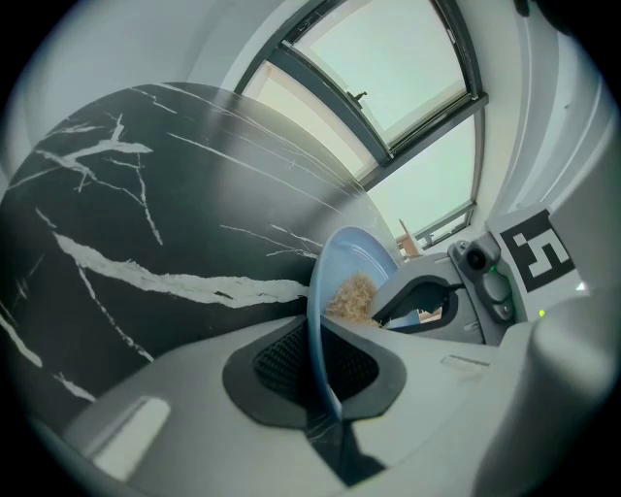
**I'd like to know which is nearer the camera: the sponge at (351, 295) or point (277, 307). Reply in plain English.**
Point (277, 307), it seems.

**I'd like to know which is nearer the camera: point (405, 174) or point (436, 226). Reply in plain English.**
Point (405, 174), it seems.

**I'd like to know which is nearer the camera: point (225, 256) or point (442, 220). Reply in plain English.**
Point (225, 256), it seems.

**how far apart the sponge at (351, 295) and point (277, 307)
Reply in plain English.**
6.4 cm

**how far is point (358, 290) from point (436, 226) in real life
Reply in plain English.**
approx 258.5 cm

**Estimate the camera's range to point (358, 290). Reply in plain English.**
12.8 cm from the camera.

**I need to know if point (438, 296) is closer than 20 cm to the camera. True or false?**
true

**How far is point (405, 174) to point (438, 296)? Reply in plain English.**
approx 124.0 cm

